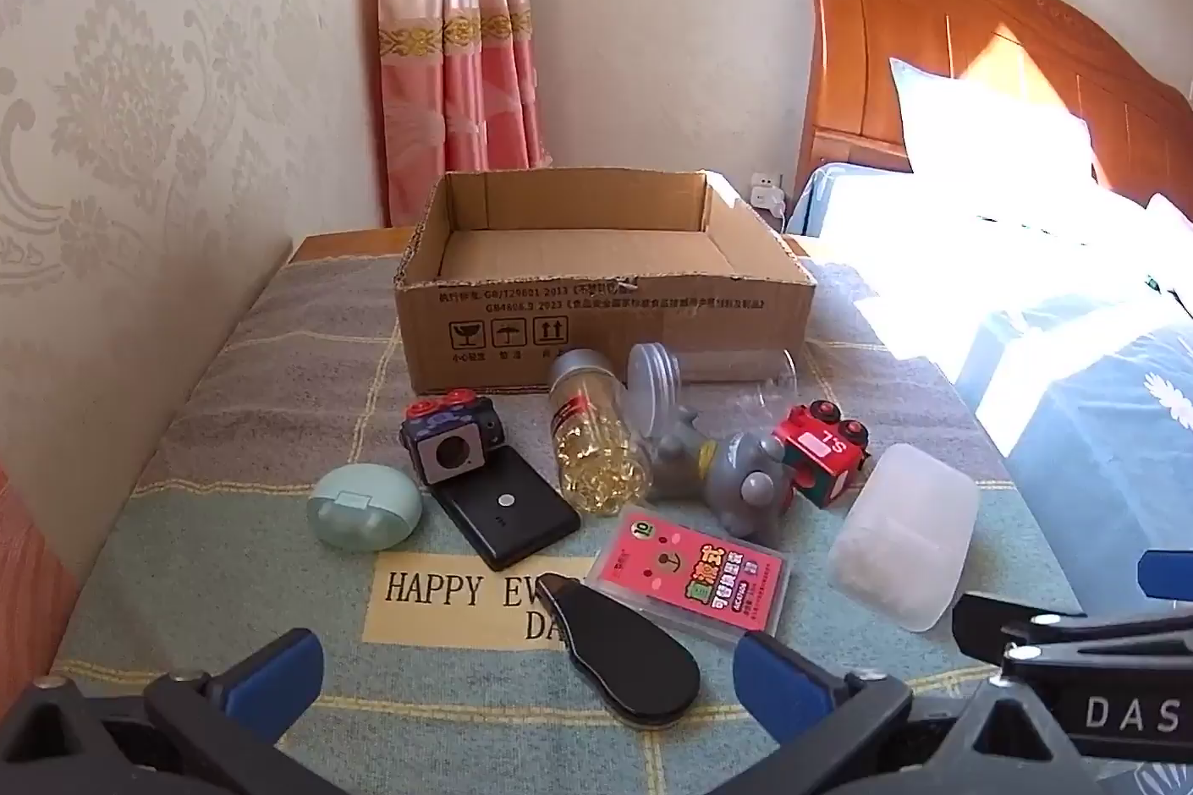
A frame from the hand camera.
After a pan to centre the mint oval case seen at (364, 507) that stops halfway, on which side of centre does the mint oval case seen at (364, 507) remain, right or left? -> left
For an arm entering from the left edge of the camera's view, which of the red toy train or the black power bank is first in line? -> the black power bank
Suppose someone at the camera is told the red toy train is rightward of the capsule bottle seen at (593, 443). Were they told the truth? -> yes
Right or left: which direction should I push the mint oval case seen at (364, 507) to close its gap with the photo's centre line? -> right
